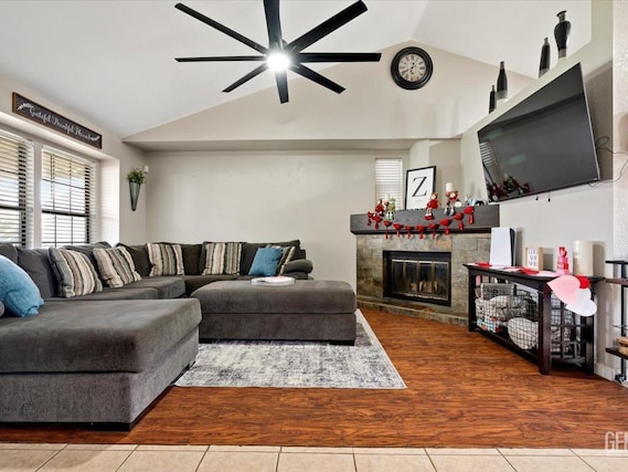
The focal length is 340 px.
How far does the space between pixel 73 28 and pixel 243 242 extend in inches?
114

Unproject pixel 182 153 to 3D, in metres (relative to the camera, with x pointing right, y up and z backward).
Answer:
(-2.03, 1.28, -5.12)

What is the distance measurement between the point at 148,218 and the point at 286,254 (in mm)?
2402

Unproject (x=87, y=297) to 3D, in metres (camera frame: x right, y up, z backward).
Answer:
(-1.85, -0.51, -2.69)

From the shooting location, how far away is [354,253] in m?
5.13

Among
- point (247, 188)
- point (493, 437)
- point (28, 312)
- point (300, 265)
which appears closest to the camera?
point (493, 437)

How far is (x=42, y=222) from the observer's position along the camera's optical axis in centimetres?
359

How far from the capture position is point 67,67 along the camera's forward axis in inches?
119

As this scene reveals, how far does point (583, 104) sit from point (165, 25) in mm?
3391

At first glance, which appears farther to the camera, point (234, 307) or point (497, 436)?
point (234, 307)

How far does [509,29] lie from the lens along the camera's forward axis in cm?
375

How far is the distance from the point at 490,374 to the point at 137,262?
3935 millimetres

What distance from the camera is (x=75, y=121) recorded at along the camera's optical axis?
12.2 feet

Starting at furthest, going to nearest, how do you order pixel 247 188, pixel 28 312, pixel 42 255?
1. pixel 247 188
2. pixel 42 255
3. pixel 28 312

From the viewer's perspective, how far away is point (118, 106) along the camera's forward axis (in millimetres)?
3877

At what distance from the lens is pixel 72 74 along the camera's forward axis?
10.3 feet

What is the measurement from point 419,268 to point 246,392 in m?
2.87

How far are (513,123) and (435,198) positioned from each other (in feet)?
3.82

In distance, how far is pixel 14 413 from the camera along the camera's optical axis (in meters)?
1.58

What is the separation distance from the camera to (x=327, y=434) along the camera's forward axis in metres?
1.61

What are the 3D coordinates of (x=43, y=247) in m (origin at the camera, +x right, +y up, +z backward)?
(-2.97, -0.12, -3.60)

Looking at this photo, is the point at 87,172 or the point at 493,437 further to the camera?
the point at 87,172

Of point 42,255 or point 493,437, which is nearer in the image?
point 493,437
